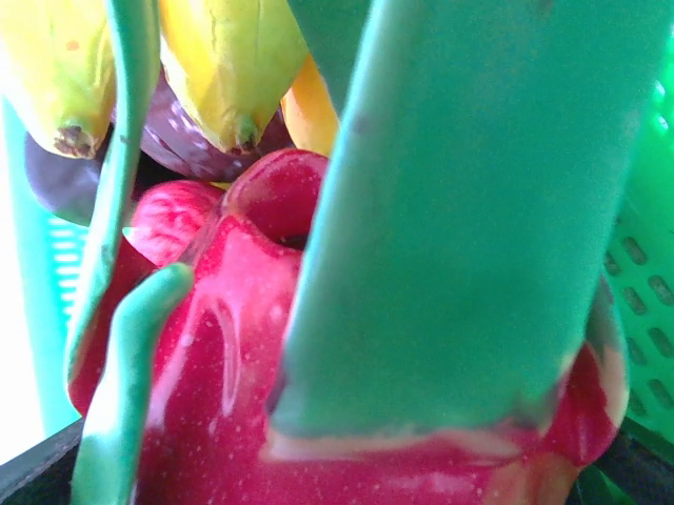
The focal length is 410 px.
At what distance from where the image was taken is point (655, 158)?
0.101m

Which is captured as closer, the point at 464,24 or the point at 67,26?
the point at 464,24

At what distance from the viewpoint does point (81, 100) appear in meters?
0.072

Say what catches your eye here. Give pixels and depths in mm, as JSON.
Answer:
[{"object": "shiny red fruit", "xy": [221, 358], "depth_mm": 58}]

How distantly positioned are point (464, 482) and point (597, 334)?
1.14 inches

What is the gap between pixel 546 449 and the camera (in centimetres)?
6.0

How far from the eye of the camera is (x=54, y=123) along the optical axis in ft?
0.236

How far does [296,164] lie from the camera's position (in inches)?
2.86

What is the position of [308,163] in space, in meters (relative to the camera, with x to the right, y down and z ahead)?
(-0.006, -0.016, 0.073)

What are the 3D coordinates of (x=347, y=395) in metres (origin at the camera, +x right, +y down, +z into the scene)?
(0.001, 0.019, 0.055)

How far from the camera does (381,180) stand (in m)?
0.052

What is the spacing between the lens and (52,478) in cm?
5.5

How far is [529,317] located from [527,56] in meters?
0.035

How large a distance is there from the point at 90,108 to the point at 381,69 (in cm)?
5.5

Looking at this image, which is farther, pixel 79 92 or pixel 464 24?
pixel 79 92

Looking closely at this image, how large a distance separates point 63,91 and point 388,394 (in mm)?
74

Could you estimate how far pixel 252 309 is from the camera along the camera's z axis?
5.8 cm
